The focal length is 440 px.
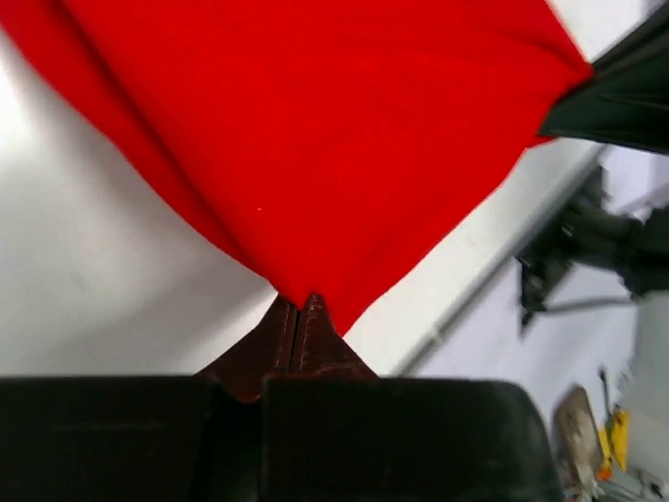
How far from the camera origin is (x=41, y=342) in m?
0.171

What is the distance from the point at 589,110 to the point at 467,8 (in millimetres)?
86

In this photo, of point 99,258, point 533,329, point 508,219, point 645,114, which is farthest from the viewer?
point 533,329

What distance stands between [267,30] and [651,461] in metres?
2.117

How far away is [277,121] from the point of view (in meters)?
0.198

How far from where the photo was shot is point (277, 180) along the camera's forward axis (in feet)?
0.668

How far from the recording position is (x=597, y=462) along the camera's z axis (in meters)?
0.721

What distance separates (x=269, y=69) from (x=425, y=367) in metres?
0.275

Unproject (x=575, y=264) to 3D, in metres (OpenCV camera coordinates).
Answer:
(0.296, 0.017, 0.544)

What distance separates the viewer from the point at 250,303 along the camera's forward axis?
0.237 m

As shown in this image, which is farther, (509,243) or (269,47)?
(509,243)

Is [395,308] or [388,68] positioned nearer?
[388,68]

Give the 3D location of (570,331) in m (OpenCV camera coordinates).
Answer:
(0.333, 0.114, 0.623)

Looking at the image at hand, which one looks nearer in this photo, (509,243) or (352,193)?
(352,193)

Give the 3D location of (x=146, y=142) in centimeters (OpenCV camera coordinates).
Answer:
(-7.7, -4.4, 17.5)

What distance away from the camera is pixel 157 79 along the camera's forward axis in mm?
165

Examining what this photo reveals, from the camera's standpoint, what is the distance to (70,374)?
188 millimetres

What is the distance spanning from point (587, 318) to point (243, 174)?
644 mm

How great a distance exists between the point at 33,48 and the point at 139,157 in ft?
0.163

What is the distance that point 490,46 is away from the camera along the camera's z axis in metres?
0.241

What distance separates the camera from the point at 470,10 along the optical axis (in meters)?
0.237

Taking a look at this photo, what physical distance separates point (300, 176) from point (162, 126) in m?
0.067

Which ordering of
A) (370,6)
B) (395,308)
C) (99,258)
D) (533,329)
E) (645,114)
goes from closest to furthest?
(99,258) < (370,6) < (645,114) < (395,308) < (533,329)
